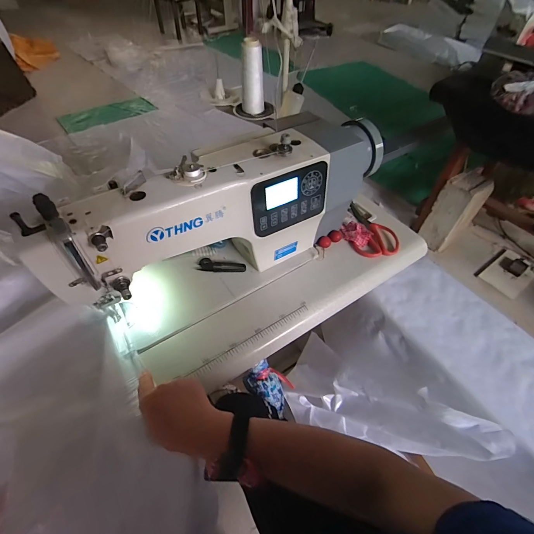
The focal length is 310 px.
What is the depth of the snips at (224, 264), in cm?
63.0
